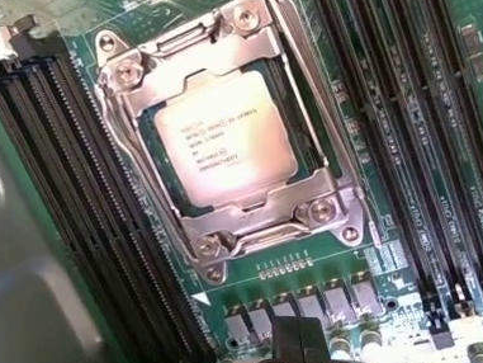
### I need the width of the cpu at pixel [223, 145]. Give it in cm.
Just about 4.3 cm.

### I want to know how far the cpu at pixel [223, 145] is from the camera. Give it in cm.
17.3 cm.

